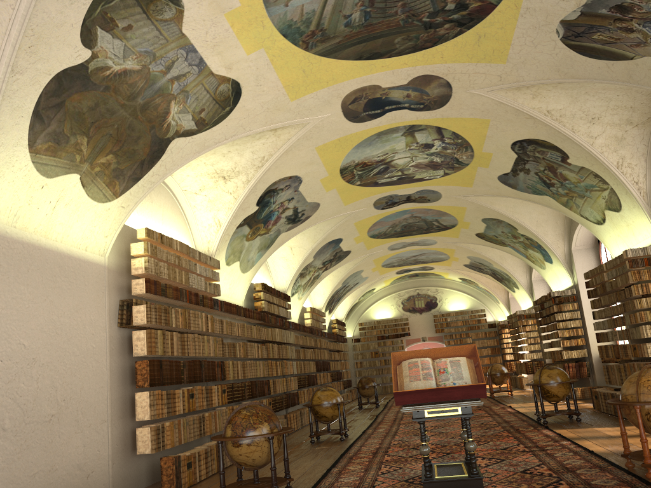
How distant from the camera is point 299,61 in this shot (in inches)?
401

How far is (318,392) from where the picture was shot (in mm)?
15044

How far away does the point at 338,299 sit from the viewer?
32.5 m

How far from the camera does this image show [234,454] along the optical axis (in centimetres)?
835

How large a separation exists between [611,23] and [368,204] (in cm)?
1155

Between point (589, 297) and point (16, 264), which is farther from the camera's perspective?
point (589, 297)

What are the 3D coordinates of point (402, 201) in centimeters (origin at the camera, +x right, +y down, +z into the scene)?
(274, -194, 2019)

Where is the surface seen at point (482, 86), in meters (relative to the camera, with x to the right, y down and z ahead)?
(3.29, -3.53, 11.79)

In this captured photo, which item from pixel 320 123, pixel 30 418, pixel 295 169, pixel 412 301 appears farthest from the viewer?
pixel 412 301

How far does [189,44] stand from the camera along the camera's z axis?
28.2 feet

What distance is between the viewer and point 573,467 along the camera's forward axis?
333 inches

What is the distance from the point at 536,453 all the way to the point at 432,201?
39.0ft

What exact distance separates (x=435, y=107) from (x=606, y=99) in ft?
11.6

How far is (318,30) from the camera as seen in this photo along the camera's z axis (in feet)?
31.2

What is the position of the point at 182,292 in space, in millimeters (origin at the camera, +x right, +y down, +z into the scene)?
(-3015, 786, 11855)

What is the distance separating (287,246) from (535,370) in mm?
14322

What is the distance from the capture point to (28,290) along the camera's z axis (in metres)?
8.00

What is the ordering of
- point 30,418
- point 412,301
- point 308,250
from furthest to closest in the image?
point 412,301 → point 308,250 → point 30,418

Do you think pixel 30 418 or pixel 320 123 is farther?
pixel 320 123

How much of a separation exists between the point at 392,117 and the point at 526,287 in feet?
58.9

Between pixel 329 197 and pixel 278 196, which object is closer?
pixel 278 196

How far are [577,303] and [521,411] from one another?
502cm

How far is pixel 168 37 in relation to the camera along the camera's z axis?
821cm
